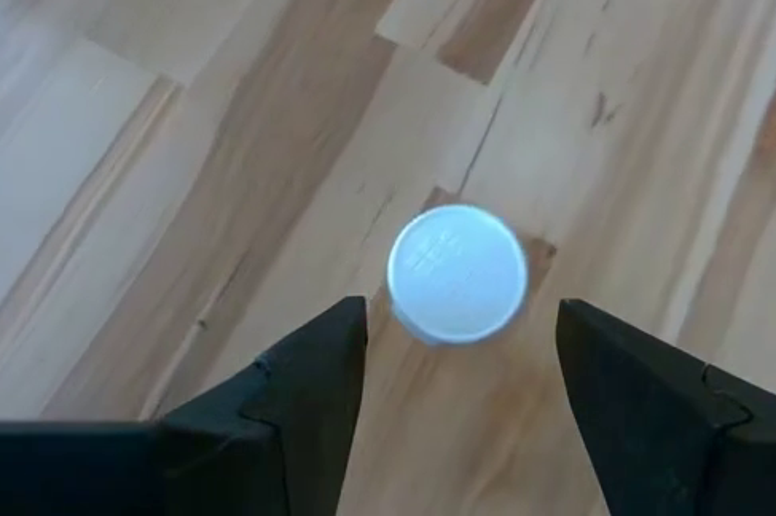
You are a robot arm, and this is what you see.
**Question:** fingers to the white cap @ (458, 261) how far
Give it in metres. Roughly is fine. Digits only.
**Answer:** 0.02

